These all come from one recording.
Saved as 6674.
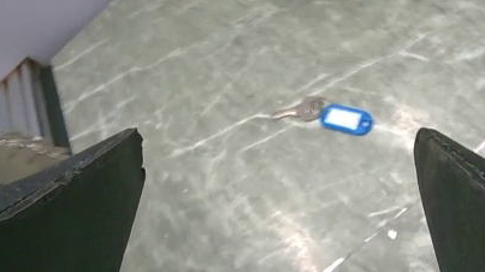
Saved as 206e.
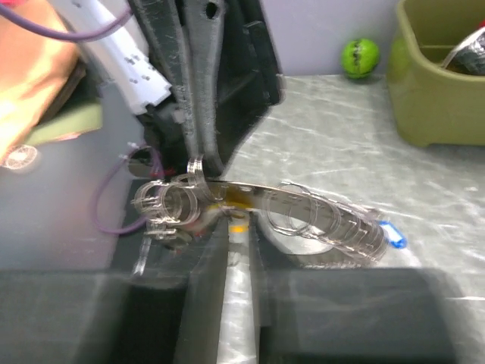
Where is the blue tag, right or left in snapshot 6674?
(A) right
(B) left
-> A
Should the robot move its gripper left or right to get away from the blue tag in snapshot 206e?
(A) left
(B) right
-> A
